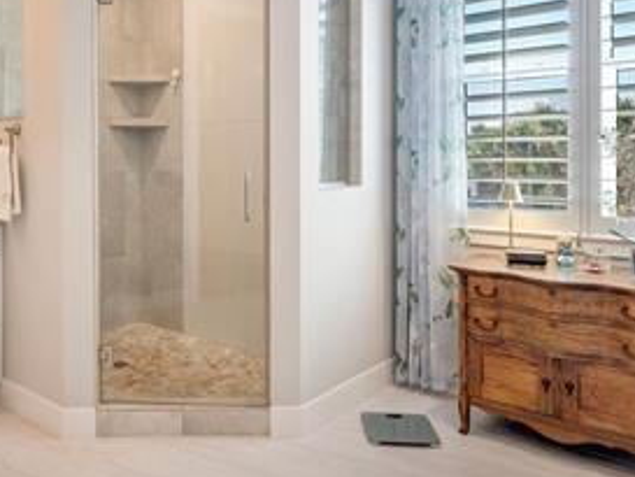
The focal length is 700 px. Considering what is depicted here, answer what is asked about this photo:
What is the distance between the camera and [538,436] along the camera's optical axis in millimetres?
3305

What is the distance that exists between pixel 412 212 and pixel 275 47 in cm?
116

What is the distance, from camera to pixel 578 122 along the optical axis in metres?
3.31

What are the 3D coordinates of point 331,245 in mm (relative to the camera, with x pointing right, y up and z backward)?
(48, -20, -3359)

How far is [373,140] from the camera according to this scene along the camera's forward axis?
143 inches

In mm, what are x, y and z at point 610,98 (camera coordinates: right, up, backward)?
(1234, 618, -3214)

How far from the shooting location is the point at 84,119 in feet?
9.46

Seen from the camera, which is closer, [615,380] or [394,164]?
[615,380]

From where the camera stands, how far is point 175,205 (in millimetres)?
3332

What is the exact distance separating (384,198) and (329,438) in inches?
49.4

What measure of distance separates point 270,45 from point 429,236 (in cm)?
127

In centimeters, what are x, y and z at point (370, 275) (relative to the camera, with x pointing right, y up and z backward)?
(25, -17, -369)

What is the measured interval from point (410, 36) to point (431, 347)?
1.57 metres

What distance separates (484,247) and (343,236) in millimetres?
700

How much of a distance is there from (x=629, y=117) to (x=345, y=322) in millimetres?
1528

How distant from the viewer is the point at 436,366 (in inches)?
146

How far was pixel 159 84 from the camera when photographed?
3269 mm

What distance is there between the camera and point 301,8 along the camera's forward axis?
2995mm

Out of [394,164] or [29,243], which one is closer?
[29,243]

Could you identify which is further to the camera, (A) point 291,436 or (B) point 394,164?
(B) point 394,164

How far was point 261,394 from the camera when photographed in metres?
3.16
